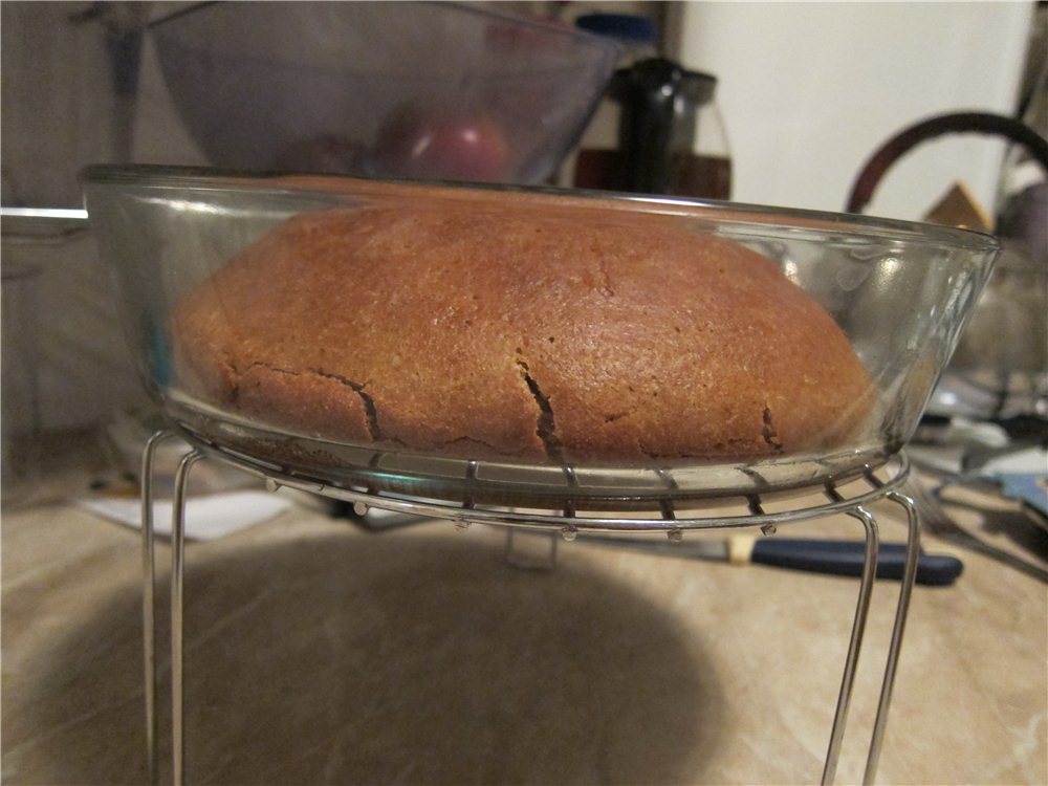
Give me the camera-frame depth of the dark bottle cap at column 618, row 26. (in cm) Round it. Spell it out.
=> Fifty-one centimetres
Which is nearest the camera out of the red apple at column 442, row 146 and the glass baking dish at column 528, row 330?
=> The glass baking dish
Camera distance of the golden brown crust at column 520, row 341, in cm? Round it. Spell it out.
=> Twenty-five centimetres
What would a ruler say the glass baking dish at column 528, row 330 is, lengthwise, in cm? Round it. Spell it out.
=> Twenty-four centimetres
